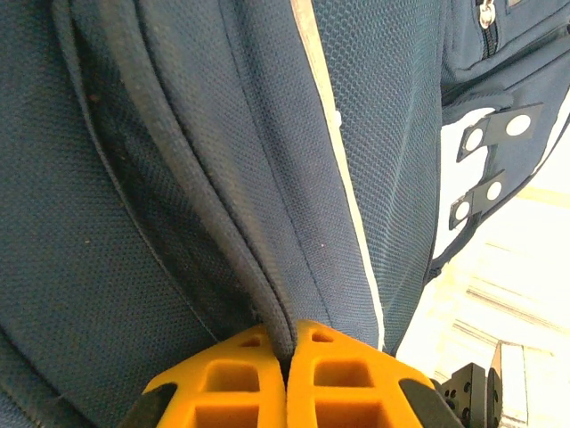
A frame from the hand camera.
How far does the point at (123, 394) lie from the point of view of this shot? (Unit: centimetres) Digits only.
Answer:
7.9
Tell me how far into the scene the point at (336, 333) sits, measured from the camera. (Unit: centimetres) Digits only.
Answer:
8.3
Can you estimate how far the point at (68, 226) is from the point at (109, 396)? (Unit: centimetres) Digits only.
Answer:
4.0
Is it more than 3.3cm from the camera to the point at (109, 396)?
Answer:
yes
